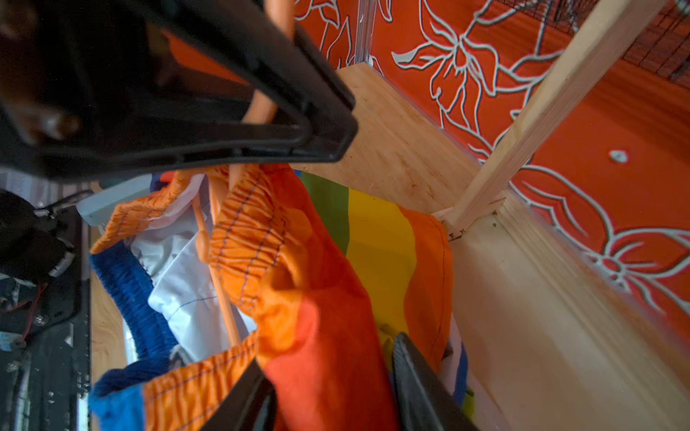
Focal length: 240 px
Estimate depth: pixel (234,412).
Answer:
Roughly 2.2 inches.
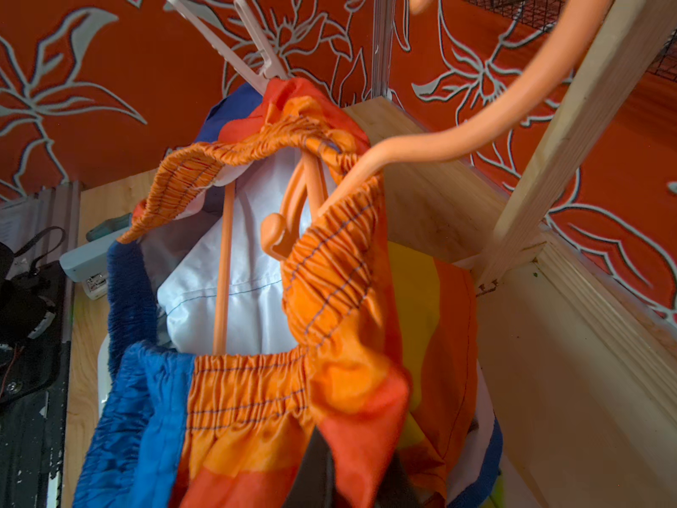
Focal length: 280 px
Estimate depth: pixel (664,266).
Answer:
Roughly 14.6 inches.
